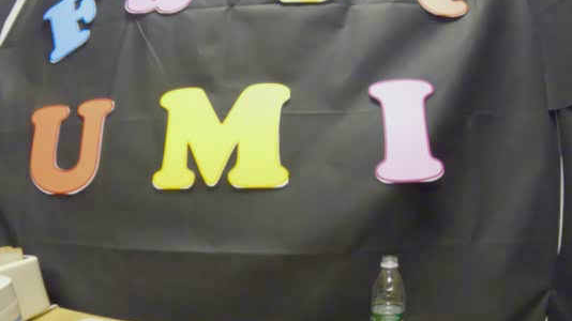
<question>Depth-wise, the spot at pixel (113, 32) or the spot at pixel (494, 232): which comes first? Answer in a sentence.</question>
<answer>That would be the spot at pixel (494, 232).</answer>
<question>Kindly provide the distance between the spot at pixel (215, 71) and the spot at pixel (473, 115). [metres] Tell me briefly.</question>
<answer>Approximately 0.688 meters.</answer>
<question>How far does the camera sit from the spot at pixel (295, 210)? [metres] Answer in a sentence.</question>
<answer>Its depth is about 0.800 meters.</answer>
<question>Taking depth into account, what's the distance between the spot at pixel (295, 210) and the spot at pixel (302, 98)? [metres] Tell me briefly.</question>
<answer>Roughly 0.317 meters in a straight line.</answer>
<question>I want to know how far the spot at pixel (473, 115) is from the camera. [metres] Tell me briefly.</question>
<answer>Around 0.788 meters.</answer>
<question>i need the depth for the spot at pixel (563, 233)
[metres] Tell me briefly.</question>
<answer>Approximately 0.653 meters.</answer>
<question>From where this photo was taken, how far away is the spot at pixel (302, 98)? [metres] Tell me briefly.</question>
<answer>0.863 meters from the camera.</answer>
